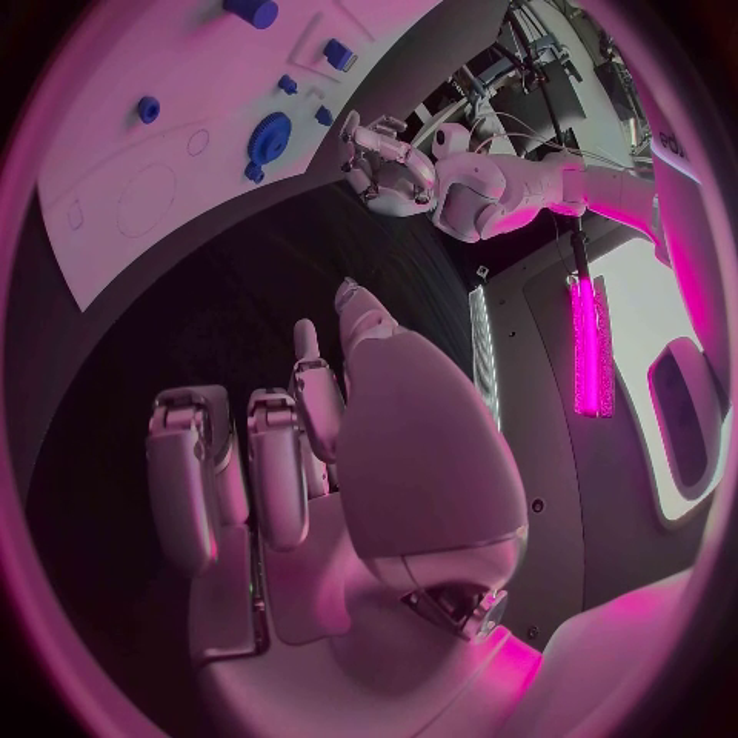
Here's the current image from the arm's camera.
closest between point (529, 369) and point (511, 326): point (529, 369)
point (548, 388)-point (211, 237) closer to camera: point (211, 237)
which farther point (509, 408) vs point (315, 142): point (509, 408)
